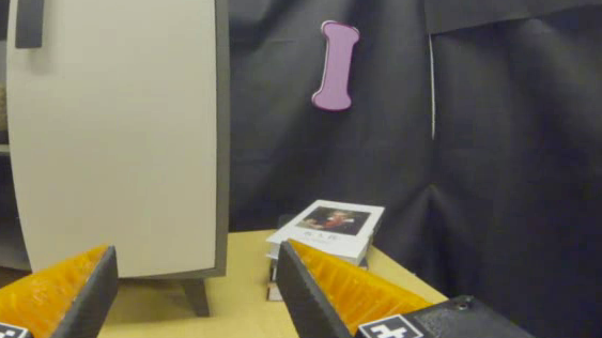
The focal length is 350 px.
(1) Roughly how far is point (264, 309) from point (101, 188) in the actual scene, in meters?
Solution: Roughly 0.338m
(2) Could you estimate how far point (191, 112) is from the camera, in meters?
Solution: Roughly 0.376m
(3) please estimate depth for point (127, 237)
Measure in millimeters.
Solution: Roughly 372mm
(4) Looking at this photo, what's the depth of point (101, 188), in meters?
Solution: Roughly 0.342m
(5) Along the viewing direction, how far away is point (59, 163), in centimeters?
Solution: Roughly 30.8cm
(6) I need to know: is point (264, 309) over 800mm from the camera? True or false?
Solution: False
